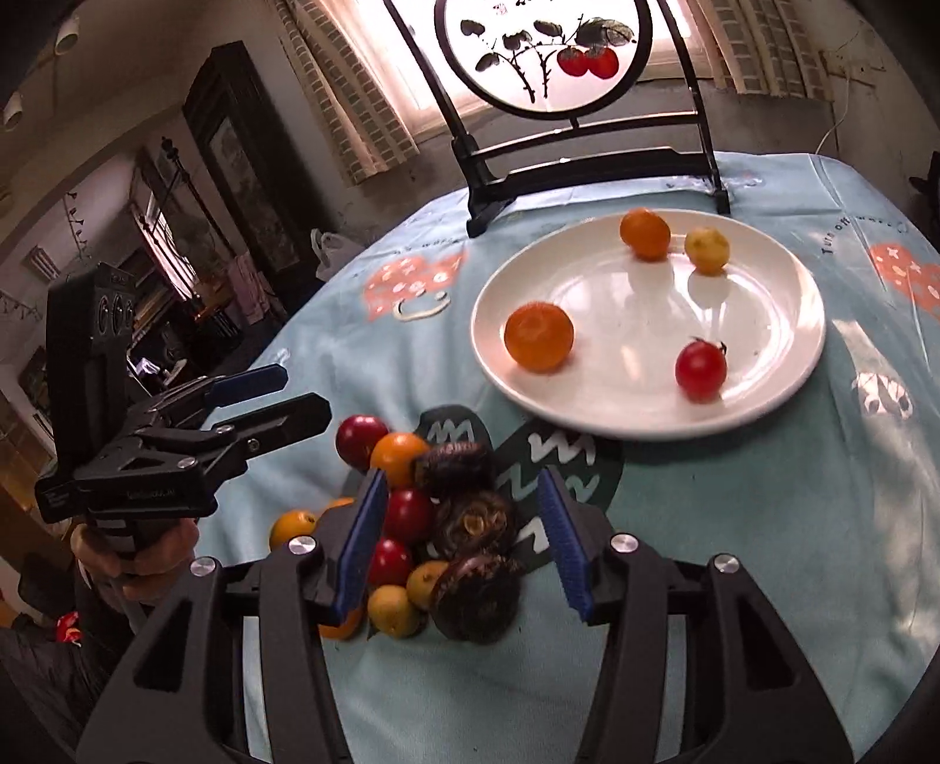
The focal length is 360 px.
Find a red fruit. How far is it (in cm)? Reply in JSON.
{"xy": [357, 436], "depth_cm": 23.3}
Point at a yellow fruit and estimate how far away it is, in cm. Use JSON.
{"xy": [422, 579], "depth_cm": 14.8}
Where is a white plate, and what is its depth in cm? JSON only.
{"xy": [634, 314], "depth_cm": 23.8}
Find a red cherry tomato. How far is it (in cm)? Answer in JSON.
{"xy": [700, 364], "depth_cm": 15.7}
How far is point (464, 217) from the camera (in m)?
0.578
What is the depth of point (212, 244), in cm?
176.5
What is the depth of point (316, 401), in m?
0.146
